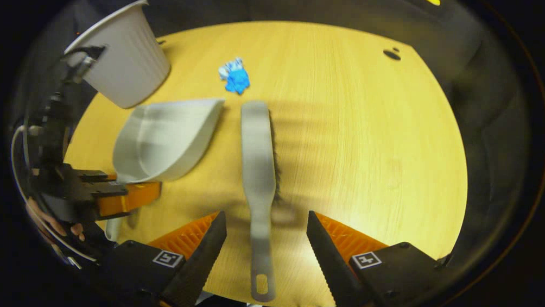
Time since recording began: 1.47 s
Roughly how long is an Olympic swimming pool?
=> 50 metres
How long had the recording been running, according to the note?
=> The recording had been running for 1.47 s.
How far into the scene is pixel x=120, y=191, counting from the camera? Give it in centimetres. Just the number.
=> 11.0
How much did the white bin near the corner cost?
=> The photo can't tell me what the bin cost.
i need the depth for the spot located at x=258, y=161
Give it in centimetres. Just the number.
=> 16.5
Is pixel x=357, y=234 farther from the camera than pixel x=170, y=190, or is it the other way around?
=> pixel x=170, y=190
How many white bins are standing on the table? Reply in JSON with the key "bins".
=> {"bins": 1}
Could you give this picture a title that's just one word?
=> Tabletop
